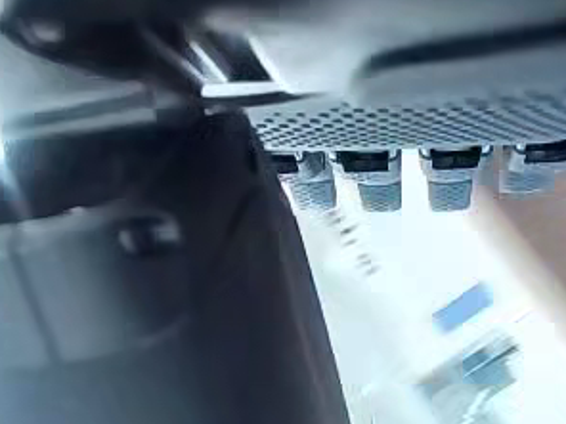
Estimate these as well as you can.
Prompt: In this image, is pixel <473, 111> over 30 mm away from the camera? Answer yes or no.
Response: Yes.

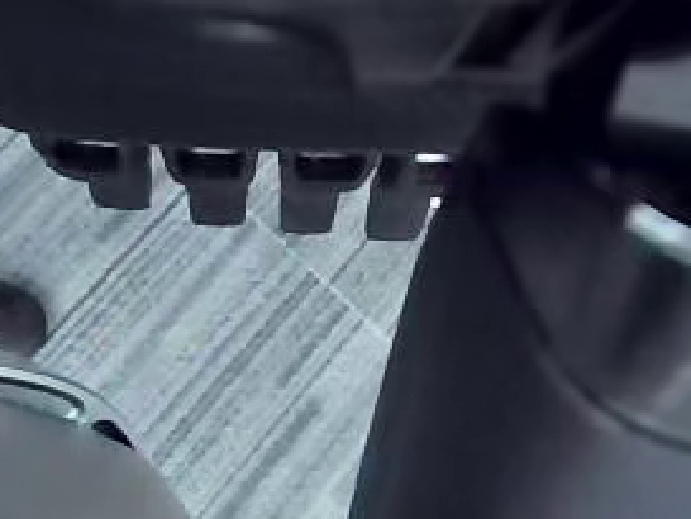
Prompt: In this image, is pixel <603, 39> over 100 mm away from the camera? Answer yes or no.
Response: No.

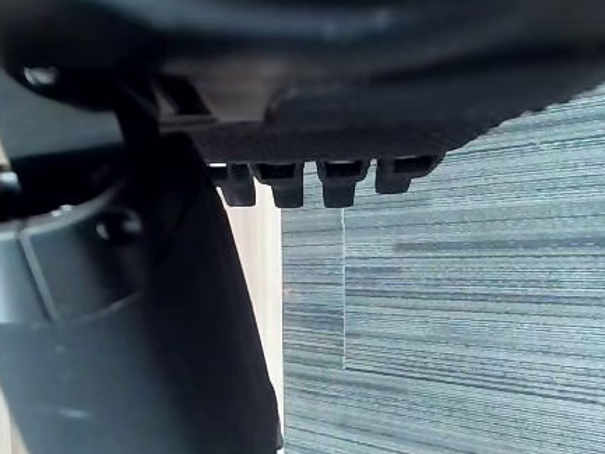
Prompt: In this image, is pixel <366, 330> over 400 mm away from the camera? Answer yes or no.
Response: Yes.

